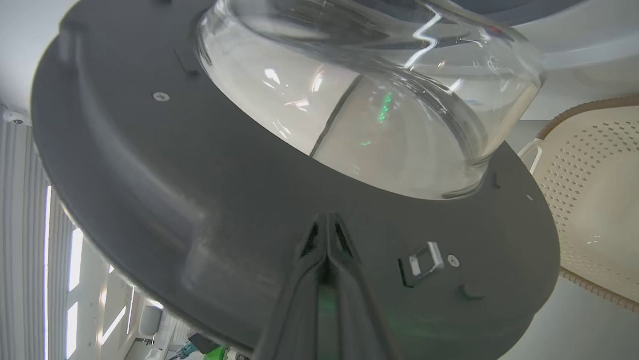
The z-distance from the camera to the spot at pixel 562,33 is 248 millimetres.
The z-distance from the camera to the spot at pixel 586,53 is 251 millimetres.
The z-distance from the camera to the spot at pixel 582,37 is 238 millimetres.
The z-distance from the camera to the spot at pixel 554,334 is 389 millimetres.
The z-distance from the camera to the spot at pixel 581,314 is 366 millimetres.
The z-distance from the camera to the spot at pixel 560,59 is 280 millimetres.
